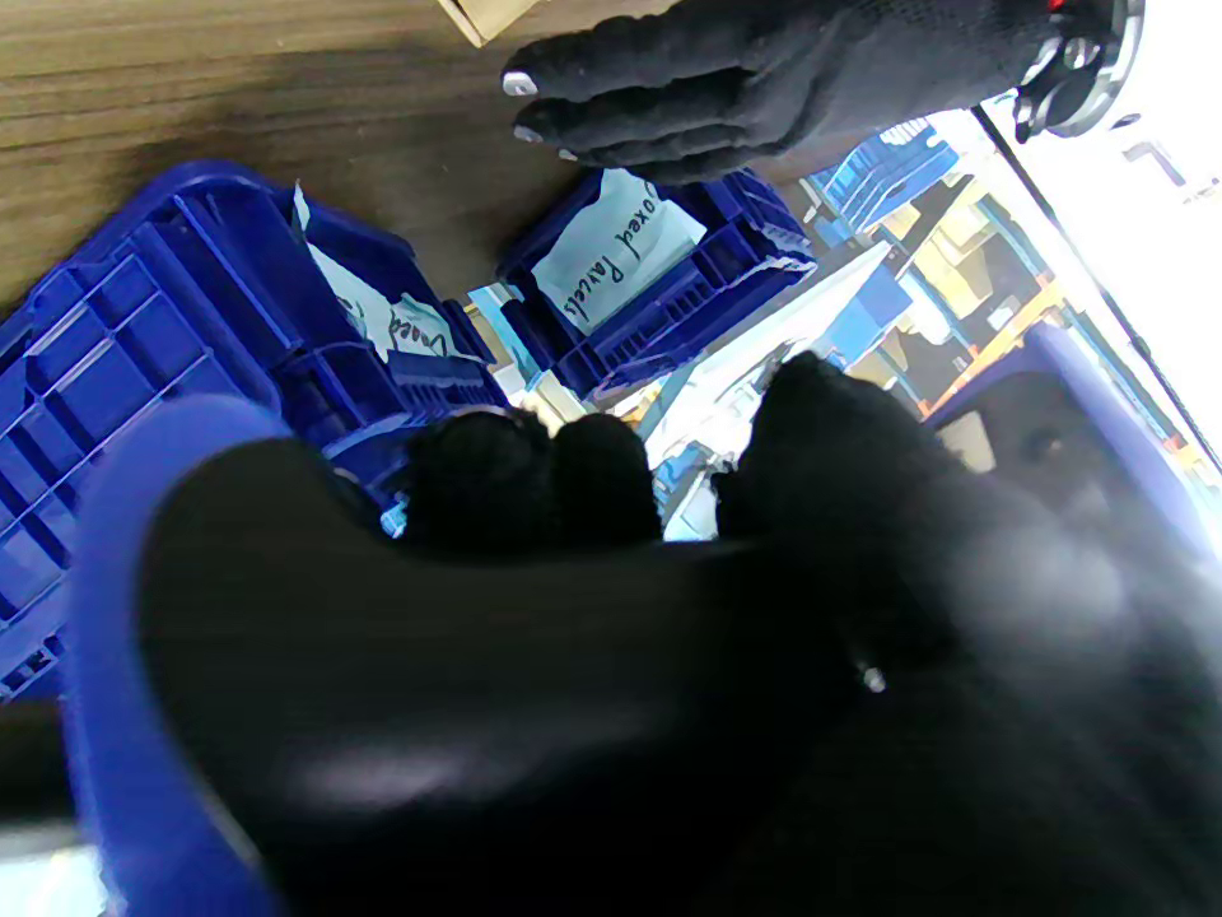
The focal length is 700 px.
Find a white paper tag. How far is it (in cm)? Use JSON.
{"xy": [629, 237], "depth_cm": 53.7}
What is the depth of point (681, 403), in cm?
80.5
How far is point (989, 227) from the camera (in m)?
1.09
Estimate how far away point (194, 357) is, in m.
0.26
